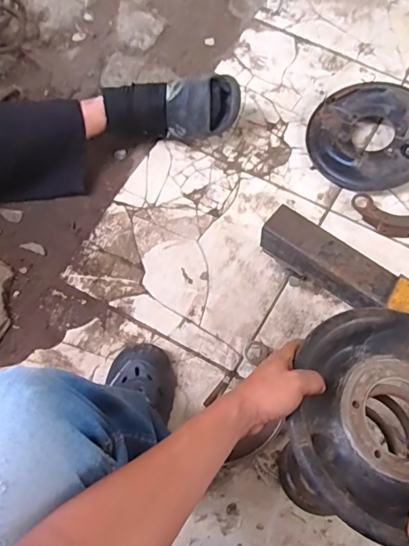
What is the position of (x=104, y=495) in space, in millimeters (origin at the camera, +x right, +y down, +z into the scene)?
(-77, 172, 347)

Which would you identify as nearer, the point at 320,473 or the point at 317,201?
the point at 320,473

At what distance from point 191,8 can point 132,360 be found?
916 mm

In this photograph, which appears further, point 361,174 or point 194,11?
point 194,11

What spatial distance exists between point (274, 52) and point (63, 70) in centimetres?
49.4

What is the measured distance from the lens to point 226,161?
1052 millimetres

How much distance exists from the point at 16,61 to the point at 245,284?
0.783 metres

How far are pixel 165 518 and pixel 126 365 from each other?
0.447m

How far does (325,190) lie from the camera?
1.000 m

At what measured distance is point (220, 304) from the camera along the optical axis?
2.921 feet

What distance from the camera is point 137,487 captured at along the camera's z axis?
0.357m

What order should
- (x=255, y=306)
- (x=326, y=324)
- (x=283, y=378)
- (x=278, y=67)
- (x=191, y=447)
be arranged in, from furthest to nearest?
(x=278, y=67)
(x=255, y=306)
(x=326, y=324)
(x=283, y=378)
(x=191, y=447)

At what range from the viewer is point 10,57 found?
3.977ft

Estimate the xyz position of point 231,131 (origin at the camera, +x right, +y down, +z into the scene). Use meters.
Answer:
(0.064, -0.307, 1.085)

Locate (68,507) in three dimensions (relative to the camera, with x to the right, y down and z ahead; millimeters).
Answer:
(-102, 176, 338)

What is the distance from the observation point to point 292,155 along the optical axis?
1.045m

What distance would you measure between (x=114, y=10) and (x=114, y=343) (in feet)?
2.838

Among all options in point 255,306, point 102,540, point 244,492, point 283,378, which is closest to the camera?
point 102,540

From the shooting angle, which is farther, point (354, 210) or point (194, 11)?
point (194, 11)

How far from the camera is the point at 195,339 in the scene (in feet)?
2.837

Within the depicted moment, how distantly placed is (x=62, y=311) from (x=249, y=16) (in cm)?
85.3

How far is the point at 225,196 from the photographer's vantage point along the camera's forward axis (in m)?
1.011

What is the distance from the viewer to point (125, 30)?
1222 mm
